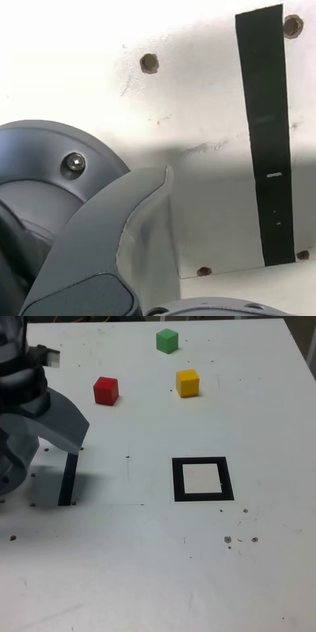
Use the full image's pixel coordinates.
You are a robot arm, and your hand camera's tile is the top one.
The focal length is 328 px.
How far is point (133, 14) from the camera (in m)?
0.138
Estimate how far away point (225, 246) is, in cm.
20.8
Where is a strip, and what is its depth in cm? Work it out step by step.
Pixel: (267, 140)
Edge pixels: (249, 136), (289, 134)
Size in pixels = √((289 − 249)² + (136 − 134)²) = 40 px
Actual size ≈ 2.0 cm
Distance from the camera = focal length × actual size ÷ size in pixels = 328 × 2.0 ÷ 40 = 16.4 cm
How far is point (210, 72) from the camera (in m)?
0.151
